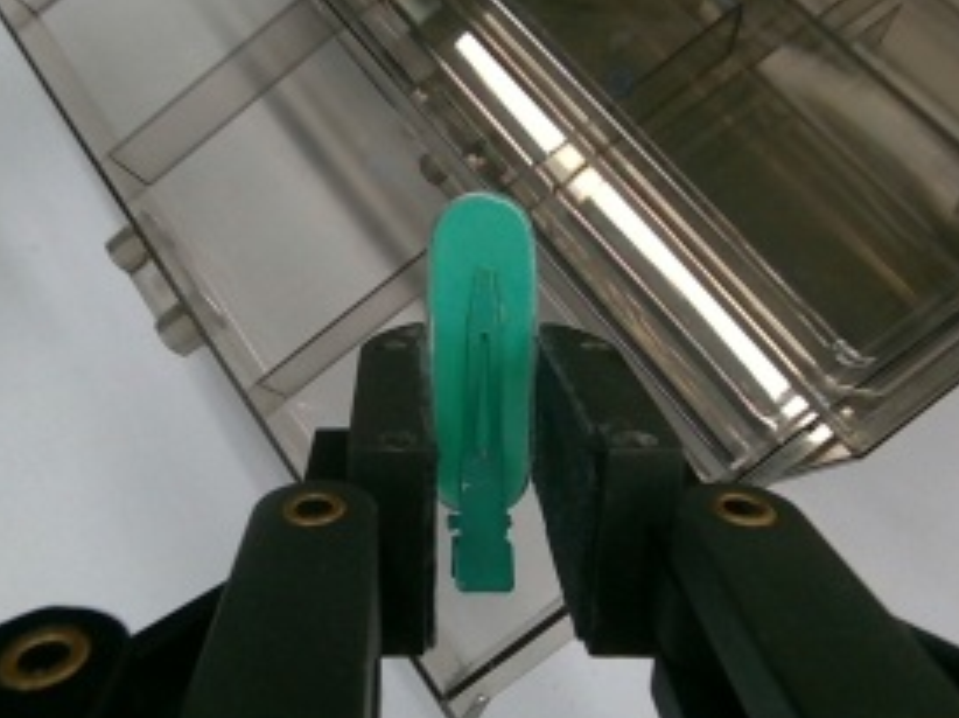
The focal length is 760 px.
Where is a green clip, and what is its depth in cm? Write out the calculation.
Pixel: (481, 253)
Endpoints: (481, 197), (481, 590)
Size in the image = 590 - 197 = 393 px
Actual size ~ 5.0 cm
Depth = focal length * actual size / size in the image = 760 * 5.0 / 393 = 9.7 cm
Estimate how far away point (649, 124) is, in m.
0.250
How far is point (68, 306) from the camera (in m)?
0.273
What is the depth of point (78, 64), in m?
0.302
